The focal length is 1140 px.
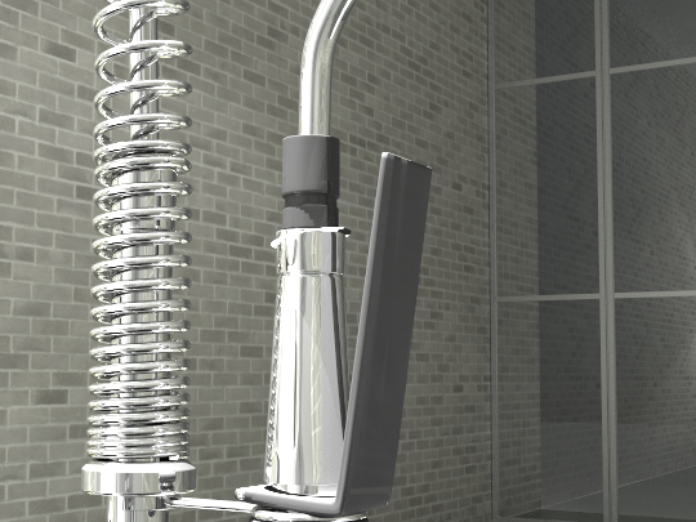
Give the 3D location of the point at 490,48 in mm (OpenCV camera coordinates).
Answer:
(1324, -1981, 10715)

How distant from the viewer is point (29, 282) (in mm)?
5514

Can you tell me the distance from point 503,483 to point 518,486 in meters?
0.15

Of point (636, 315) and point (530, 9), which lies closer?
point (636, 315)

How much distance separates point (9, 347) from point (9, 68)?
52.8 inches

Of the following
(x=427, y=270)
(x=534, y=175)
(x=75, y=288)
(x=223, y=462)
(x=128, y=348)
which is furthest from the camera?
(x=534, y=175)

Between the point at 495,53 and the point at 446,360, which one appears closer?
the point at 446,360

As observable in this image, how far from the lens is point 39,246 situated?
5585 mm

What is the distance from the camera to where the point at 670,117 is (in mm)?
9841

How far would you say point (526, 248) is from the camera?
34.1ft

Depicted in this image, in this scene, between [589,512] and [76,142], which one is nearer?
[76,142]

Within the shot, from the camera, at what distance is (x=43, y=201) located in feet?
18.5

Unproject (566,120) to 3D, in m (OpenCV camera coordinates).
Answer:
(1.95, -1.26, 10.30)

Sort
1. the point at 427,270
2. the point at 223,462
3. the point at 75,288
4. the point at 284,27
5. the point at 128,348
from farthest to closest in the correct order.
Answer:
the point at 427,270 > the point at 284,27 > the point at 223,462 > the point at 75,288 > the point at 128,348

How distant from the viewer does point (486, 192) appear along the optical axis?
10561 millimetres

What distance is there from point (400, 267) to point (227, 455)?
21.9 feet

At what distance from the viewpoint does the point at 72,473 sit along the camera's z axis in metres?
5.71

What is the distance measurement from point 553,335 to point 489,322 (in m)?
0.61

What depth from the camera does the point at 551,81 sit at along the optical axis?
10405 millimetres

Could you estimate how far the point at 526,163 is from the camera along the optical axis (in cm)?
1046

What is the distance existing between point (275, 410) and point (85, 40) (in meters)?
5.90

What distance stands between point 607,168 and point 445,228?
1.57m

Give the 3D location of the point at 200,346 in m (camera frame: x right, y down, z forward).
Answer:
(-0.87, 0.50, 6.68)
